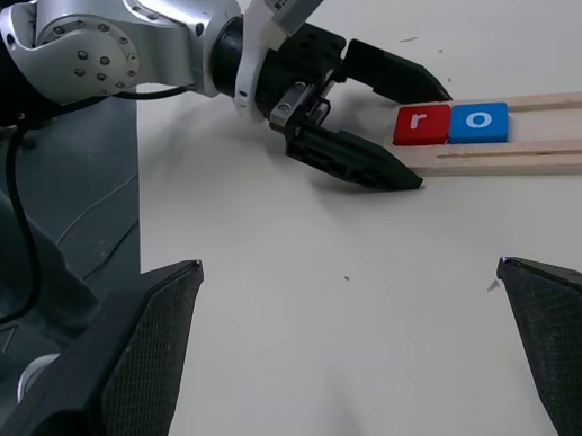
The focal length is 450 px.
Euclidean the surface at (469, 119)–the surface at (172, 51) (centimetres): 18.2
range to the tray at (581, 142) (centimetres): 23.3
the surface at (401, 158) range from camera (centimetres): 26.4
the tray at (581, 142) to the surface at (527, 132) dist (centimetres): 2.8
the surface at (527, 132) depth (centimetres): 25.1
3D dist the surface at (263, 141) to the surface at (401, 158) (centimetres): 10.7
